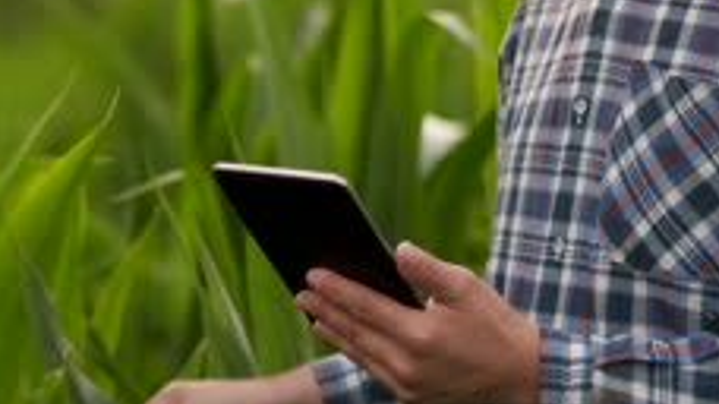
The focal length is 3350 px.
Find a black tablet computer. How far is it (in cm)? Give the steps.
Position in the image: (310, 225)
Endpoints: (216, 165), (417, 301)
Apparent span = √((417 − 216)² + (301 − 165)²) = 243 px
True span ≈ 17.7 cm
Depth = focal length × true span / apparent span = 3350 × 17.7 / 243 = 244.0 cm
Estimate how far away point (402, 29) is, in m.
3.25
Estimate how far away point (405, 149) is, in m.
3.19
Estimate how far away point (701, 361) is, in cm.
239.7
